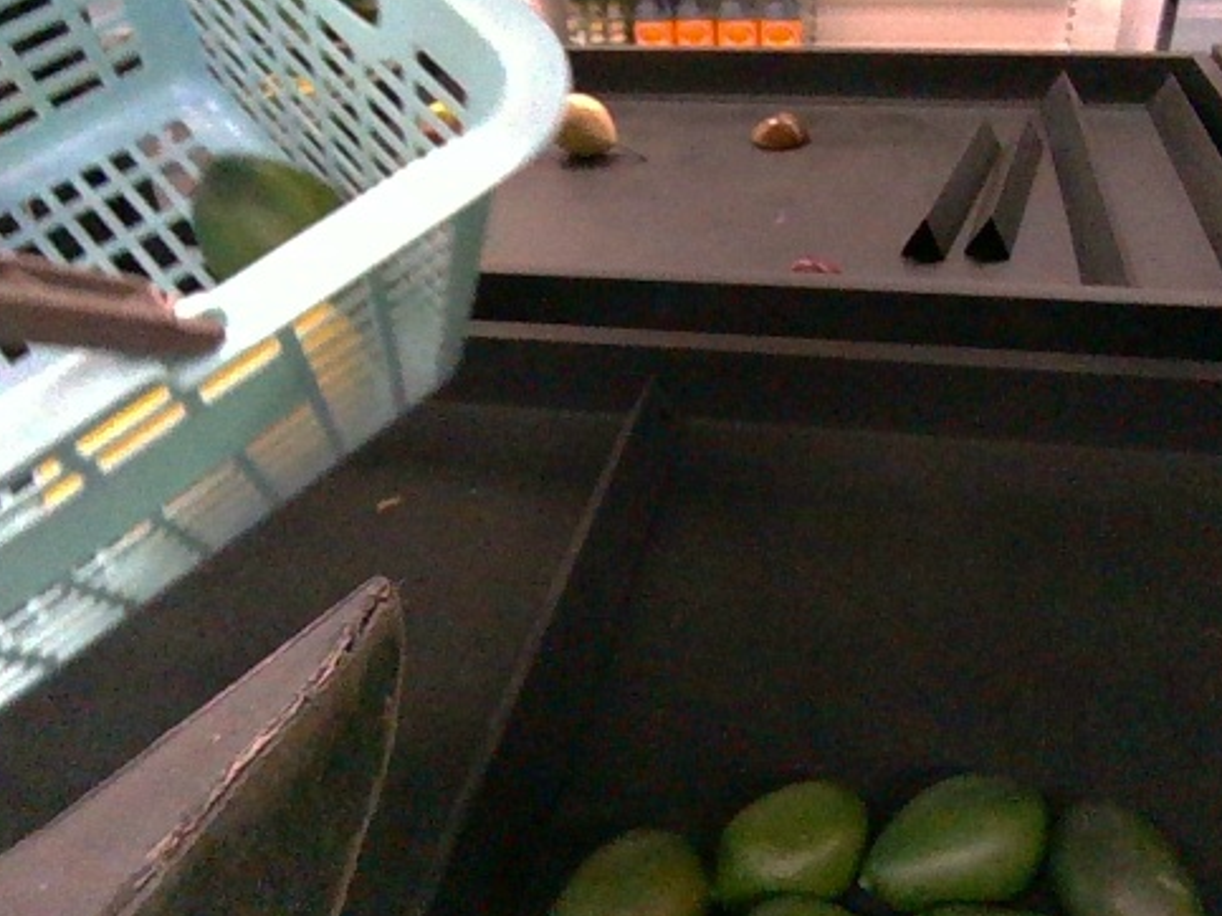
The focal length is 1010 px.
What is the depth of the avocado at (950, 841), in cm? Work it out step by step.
Actual size ≈ 8.6 cm
Edges: (869, 853), (1045, 828)
Apparent size = sqrt((1045 - 869)^2 + (853 - 828)^2) = 178 px
Distance from the camera = focal length * actual size / apparent size = 1010 * 8.6 / 178 = 48.8 cm
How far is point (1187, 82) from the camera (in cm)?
138.3
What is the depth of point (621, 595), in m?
0.667
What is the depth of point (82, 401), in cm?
23.4
